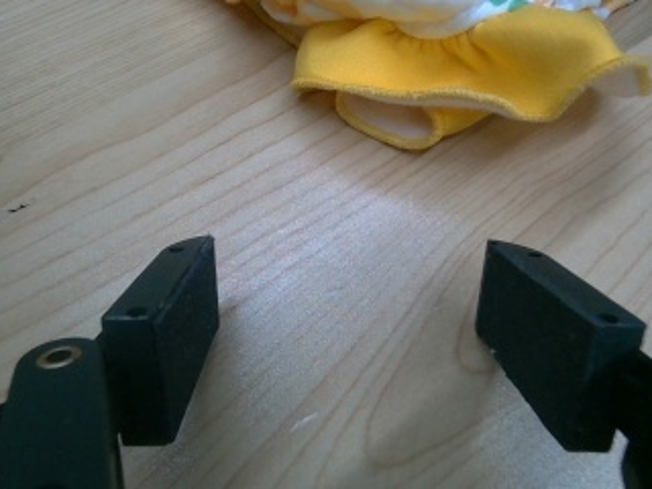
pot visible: no
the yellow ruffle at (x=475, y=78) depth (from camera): 12.3 cm
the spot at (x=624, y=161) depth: 13.7 cm
